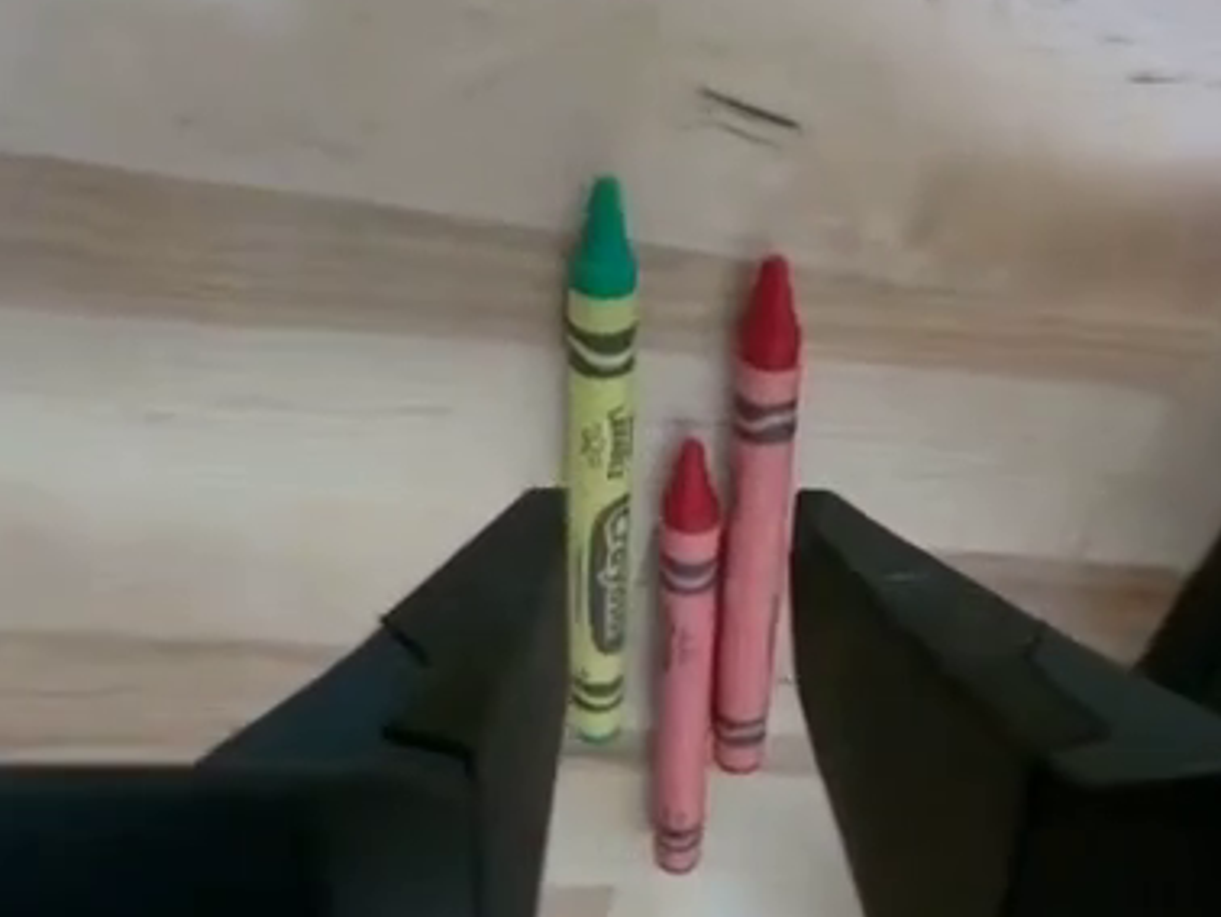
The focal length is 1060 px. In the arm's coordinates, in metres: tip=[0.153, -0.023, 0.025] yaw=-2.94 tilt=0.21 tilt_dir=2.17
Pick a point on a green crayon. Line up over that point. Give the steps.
Green crayon: at (599, 443)
Where the gripper would land: (655, 364)
Offset right in the image: about -0.008 m
Offset up in the image: about -0.008 m
Image right, in the arm's axes = (cos(yaw), sin(yaw)) = (cos(-2.94), sin(-2.94)) = (-0.980, -0.200)
Image up, in the arm's axes = (-sin(yaw), cos(yaw)) = (0.200, -0.980)
Move = offset right * image right + offset up * image up = -0.008 * (-0.980, -0.200) + (-0.008) * (0.200, -0.980) = (0.006, 0.009) m
Goal = tip + move = (0.153, -0.023) + (0.006, 0.009) = (0.159, -0.014) m
Distance to move = sqrt(0.006^2 + 0.009^2) = 0.011 m
Lined up already (within 0.02 m)? 0.011 < 0.02, so yes
